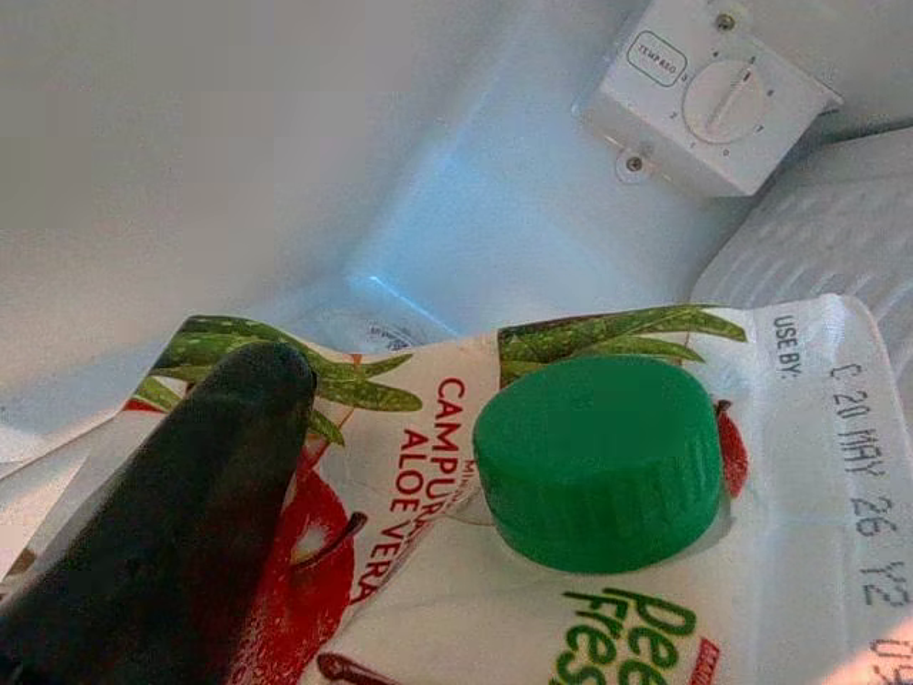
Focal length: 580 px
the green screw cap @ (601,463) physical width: 28 mm
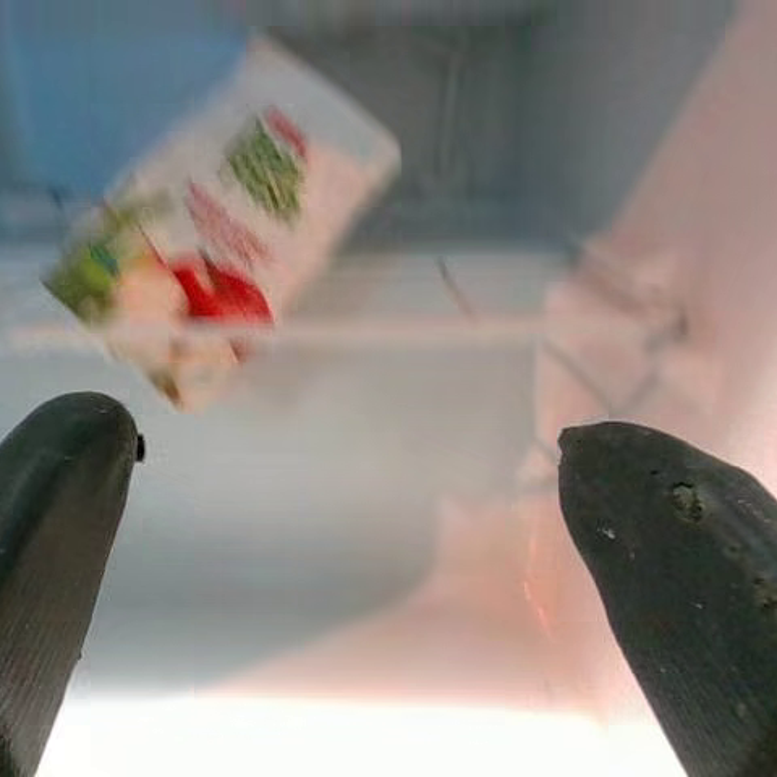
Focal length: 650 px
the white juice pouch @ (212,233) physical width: 67 mm
